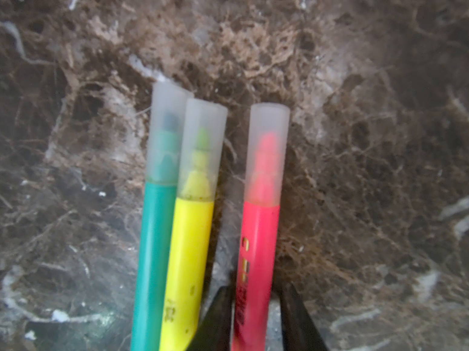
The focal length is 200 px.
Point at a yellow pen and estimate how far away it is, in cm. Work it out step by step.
Location: (205, 123)
Edge pixels: (172, 230), (209, 234)
Apparent span = √((209 - 172)² + (234 - 230)²) = 37 px
Actual span ≈ 1.5 cm
Depth = focal length · actual span / apparent span = 200 · 1.5 / 37 = 8.1 cm
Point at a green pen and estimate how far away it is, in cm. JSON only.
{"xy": [162, 132], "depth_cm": 7.9}
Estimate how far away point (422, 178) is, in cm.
8.6
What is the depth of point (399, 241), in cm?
9.0
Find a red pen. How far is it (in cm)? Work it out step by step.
Location: (261, 201)
Edge pixels: (241, 232), (276, 235)
Apparent span = √((276 - 241)² + (235 - 232)²) = 35 px
Actual span ≈ 1.4 cm
Depth = focal length · actual span / apparent span = 200 · 1.4 / 35 = 8.0 cm
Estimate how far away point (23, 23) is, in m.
0.088
